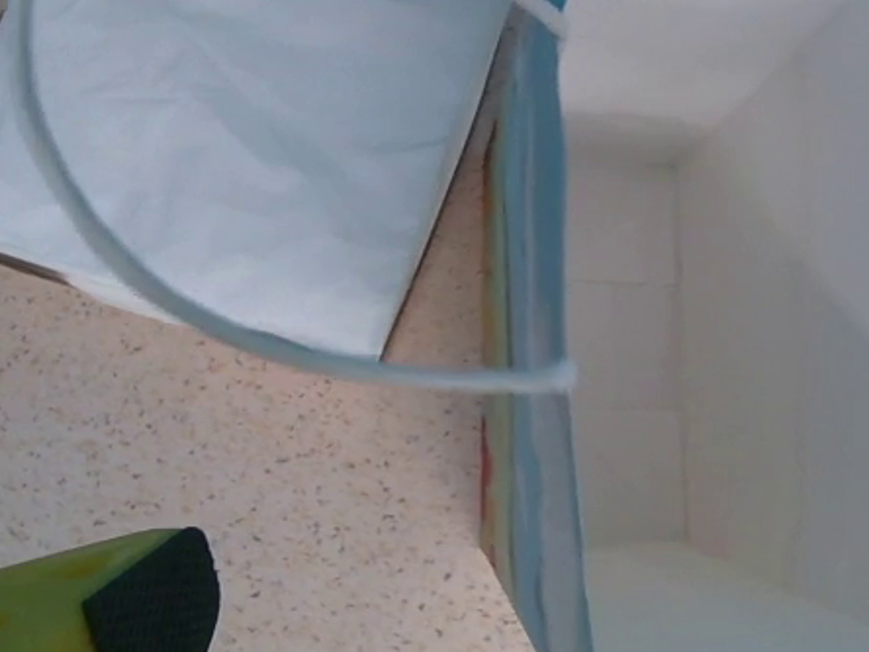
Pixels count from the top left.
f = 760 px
Query: How far laterally do the gripper fingers have to travel to be aligned with the bag at column 821, row 286?
Result: right: 9.8cm
Query: How far ahead along the tool axis is the bag at column 821, row 286 from the TCP?
Result: 18.2cm
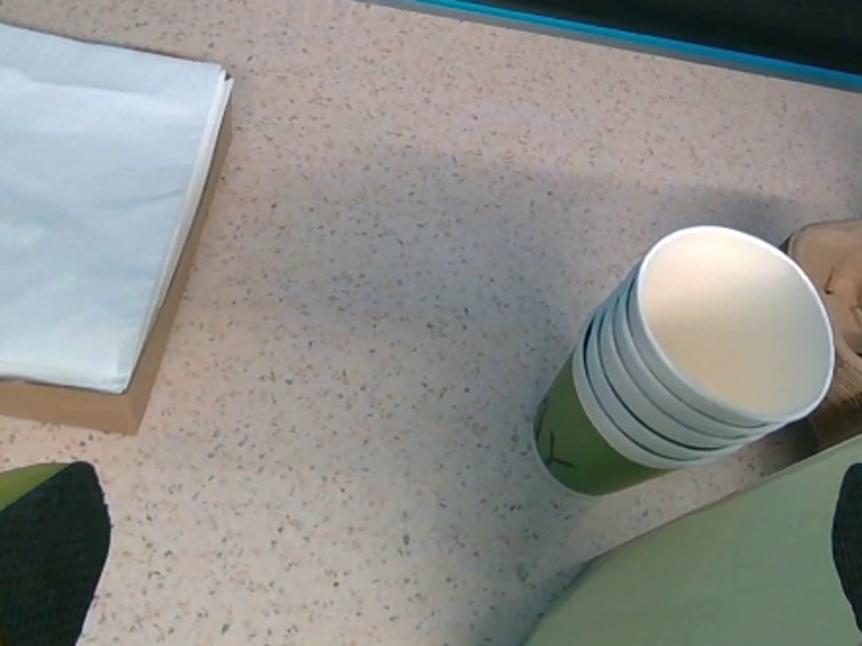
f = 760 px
Query: How far laterally do the gripper fingers have to travel to be aligned with the white napkin at column 24, row 170?
Result: left: 22.8cm
Query: How far ahead along the tool axis is the white napkin at column 24, row 170 from the TCP?
Result: 28.4cm
